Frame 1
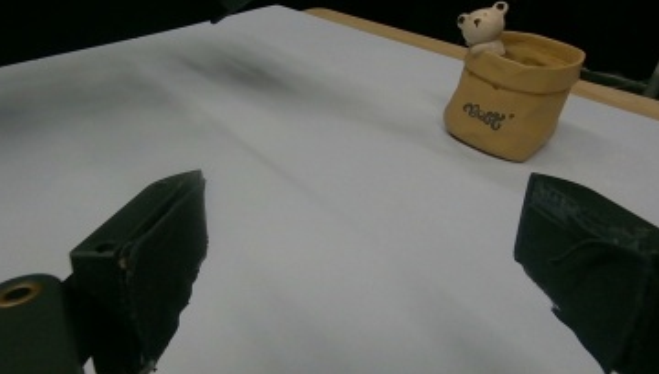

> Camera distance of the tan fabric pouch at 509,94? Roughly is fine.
From the viewpoint of this photo, the tan fabric pouch at 509,94 is 279 millimetres away.
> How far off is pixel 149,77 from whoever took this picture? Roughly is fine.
Along the camera's viewing axis, pixel 149,77 is 440 millimetres out.
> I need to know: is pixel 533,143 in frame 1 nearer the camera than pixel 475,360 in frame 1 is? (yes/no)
no
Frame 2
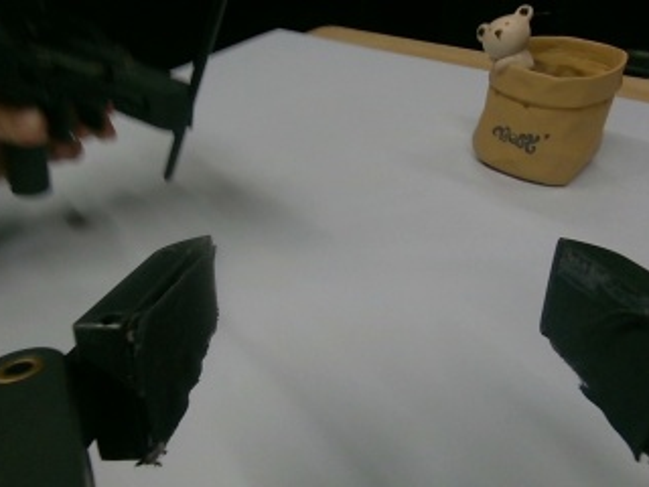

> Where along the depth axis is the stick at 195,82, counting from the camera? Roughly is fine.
The stick at 195,82 sits 229 millimetres from the camera.
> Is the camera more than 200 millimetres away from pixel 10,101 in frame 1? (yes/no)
yes
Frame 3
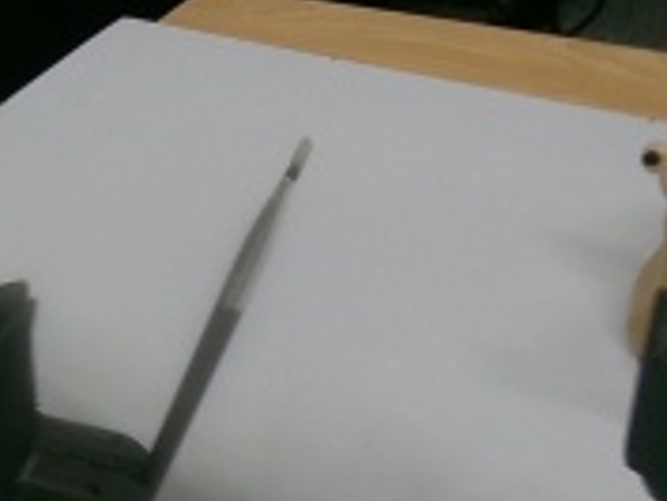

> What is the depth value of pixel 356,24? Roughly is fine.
The distance between the lens and pixel 356,24 is 613 millimetres.
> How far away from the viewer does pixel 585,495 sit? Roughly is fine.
The estimated depth of pixel 585,495 from the camera is 292 millimetres.
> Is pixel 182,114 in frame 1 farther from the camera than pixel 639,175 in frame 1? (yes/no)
yes
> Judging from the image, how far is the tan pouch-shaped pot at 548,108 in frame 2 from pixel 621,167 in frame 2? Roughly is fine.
The 3D distance between the tan pouch-shaped pot at 548,108 in frame 2 and pixel 621,167 in frame 2 comes to 87 millimetres.
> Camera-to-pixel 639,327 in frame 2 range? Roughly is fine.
Pixel 639,327 in frame 2 appears at a camera distance of 66 millimetres.
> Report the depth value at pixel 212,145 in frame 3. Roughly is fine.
From the lens, pixel 212,145 in frame 3 is about 486 millimetres away.
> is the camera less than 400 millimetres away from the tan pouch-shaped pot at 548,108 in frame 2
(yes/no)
yes
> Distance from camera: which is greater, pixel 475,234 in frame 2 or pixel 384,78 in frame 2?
Ranking pixel 475,234 in frame 2 and pixel 384,78 in frame 2 by depth, the farther comes out as pixel 384,78 in frame 2.
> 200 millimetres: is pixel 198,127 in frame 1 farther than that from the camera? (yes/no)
yes
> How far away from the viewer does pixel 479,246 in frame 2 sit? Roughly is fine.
The z-distance from the camera to pixel 479,246 in frame 2 is 265 millimetres.
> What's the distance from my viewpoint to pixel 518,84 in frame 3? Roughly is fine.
The z-distance from the camera to pixel 518,84 in frame 3 is 524 millimetres.
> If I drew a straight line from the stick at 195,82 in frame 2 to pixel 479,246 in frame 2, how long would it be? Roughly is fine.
The stick at 195,82 in frame 2 and pixel 479,246 in frame 2 are 186 millimetres apart.
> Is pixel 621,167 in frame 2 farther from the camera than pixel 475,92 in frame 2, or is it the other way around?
Checking pixel 621,167 in frame 2 against pixel 475,92 in frame 2, the farther from the camera turns out to be pixel 475,92 in frame 2.
